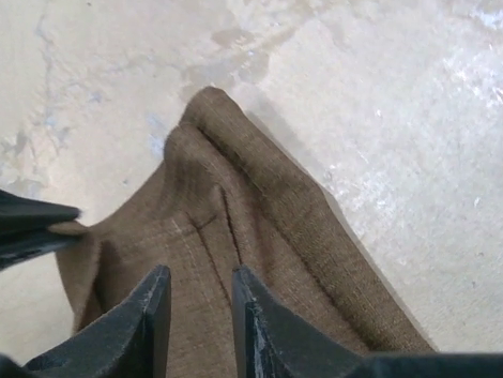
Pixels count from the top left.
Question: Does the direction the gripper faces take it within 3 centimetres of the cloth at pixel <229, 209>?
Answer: No

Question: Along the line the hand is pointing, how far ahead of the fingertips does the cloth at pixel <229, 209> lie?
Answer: 6.1 centimetres

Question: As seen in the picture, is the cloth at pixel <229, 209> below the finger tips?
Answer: No

